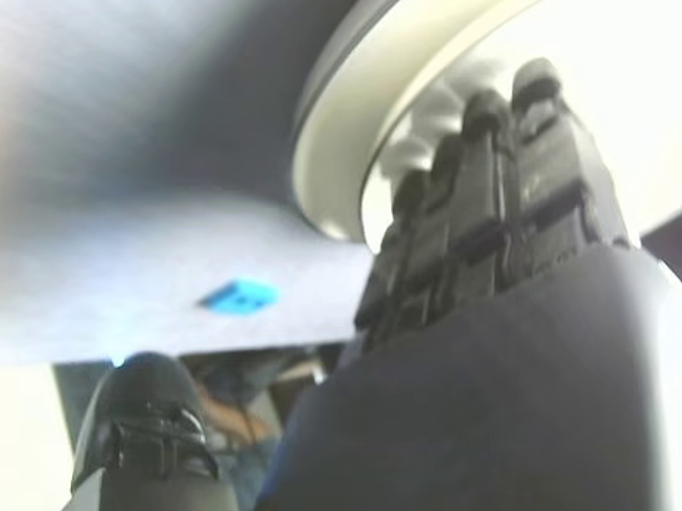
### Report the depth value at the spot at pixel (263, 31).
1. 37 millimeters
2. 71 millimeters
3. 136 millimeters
3

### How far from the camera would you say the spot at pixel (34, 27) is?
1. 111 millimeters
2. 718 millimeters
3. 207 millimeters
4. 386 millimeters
1

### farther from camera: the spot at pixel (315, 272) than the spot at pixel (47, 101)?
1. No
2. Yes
2

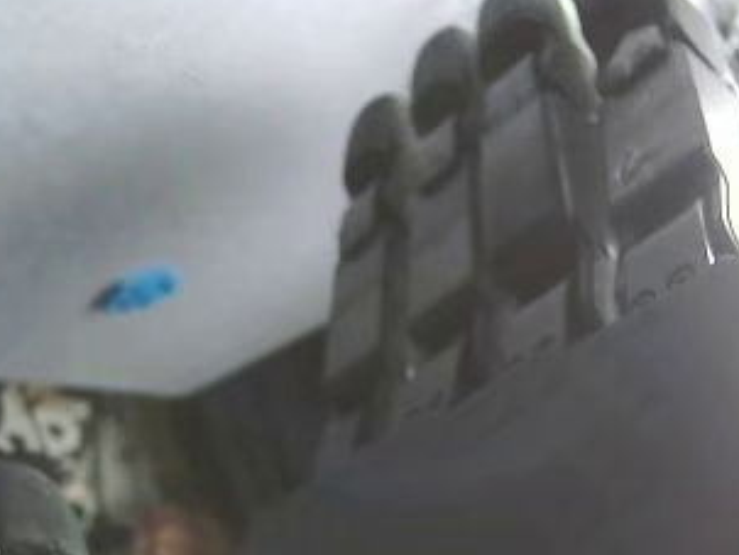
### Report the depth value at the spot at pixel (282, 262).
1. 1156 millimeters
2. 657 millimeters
2

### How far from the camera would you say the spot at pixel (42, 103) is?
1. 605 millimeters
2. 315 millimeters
2

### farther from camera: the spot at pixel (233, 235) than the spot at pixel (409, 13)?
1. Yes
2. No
1

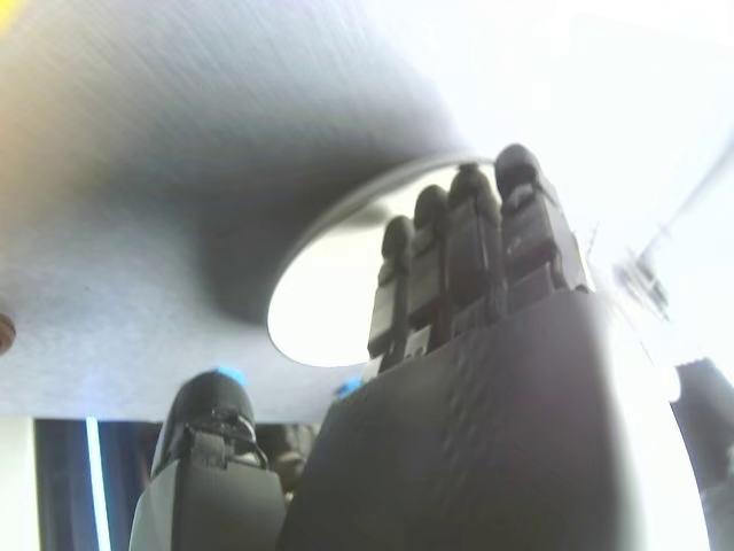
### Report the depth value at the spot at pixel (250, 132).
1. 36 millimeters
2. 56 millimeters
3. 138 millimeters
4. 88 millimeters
3

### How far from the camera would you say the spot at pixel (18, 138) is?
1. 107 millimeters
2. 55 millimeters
1

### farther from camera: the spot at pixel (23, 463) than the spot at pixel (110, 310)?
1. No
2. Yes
2

